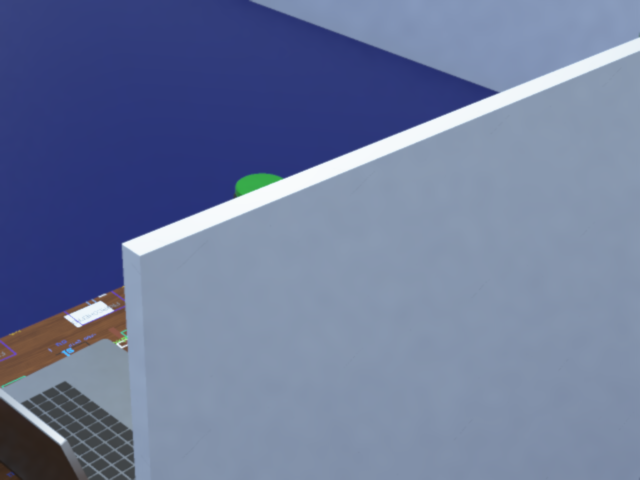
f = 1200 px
Out of the spot at pixel 552,458 and the spot at pixel 76,22, which one is the farther away?

The spot at pixel 76,22.

is the spot at pixel 96,425 nearer to camera compared to the spot at pixel 503,20
True or false?

True.

What's the distance to the spot at pixel 187,191 from the camera position in meters? Roughly is fine.

3.7 meters.

how far is it the spot at pixel 96,425 to the spot at pixel 503,20
(in meters) Roughly is fine.

3.1 meters.

